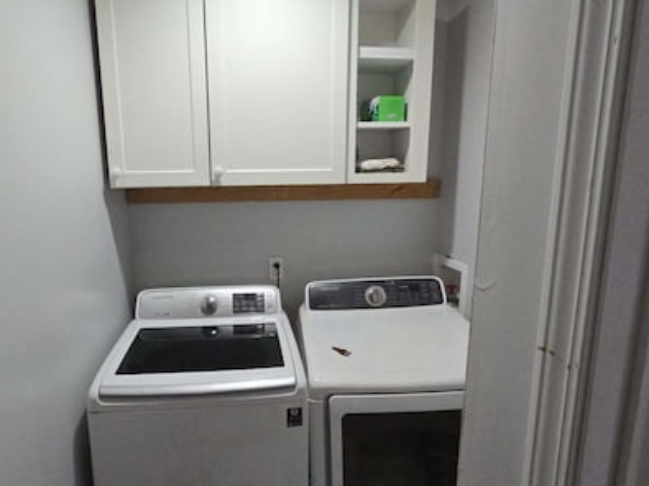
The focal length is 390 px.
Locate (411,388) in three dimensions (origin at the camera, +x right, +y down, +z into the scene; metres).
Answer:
(0.24, 0.41, 1.15)

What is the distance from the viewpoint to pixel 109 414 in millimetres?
1013

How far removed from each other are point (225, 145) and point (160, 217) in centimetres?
53

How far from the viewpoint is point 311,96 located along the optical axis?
140cm

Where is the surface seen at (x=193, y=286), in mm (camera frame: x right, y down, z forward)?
(-612, 199, 1715)

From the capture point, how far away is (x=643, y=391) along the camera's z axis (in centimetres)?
41

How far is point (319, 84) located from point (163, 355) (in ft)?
3.61

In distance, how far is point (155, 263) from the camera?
1677 mm

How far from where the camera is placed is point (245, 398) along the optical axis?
1.09 meters

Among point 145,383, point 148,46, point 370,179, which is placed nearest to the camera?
point 145,383

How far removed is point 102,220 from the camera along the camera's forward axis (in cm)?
130

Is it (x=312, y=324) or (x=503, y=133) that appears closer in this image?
(x=503, y=133)

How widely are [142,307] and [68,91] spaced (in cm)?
86

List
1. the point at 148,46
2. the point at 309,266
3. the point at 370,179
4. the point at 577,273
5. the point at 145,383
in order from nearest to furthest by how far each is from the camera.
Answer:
1. the point at 577,273
2. the point at 145,383
3. the point at 148,46
4. the point at 370,179
5. the point at 309,266

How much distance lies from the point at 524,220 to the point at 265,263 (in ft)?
4.68

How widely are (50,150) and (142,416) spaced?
30.2 inches

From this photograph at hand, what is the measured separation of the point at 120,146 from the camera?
1285mm

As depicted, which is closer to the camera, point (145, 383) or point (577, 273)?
point (577, 273)

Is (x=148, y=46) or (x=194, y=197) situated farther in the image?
(x=194, y=197)

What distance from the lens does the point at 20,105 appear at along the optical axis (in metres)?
0.81

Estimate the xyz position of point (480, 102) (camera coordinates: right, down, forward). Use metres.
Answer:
(0.57, -0.53, 1.55)

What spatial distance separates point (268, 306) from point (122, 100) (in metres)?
0.95

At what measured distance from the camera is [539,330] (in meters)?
0.43
